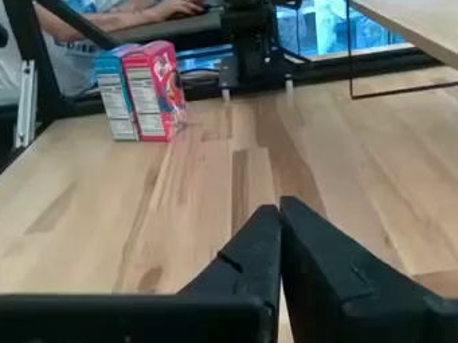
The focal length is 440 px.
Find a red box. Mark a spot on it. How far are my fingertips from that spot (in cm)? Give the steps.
Where the fingertips would meet: pixel (280, 212), depth ≈ 10.9 cm
Red box: pixel (151, 65), depth ≈ 56.7 cm
Forward = object depth − fingertip depth = 56.7 − 10.9 = 45.8 cm
Right of the fingertips ≈ -12.5 cm
Down from the fingertips ≈ -11.4 cm
Straight-line distance = √(forward² + right² + down²) = √(45.8² + (-12.5)² + (-11.4)²) = 48.8 cm
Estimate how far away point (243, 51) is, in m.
0.72
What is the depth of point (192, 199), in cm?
45.6
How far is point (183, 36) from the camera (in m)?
1.07
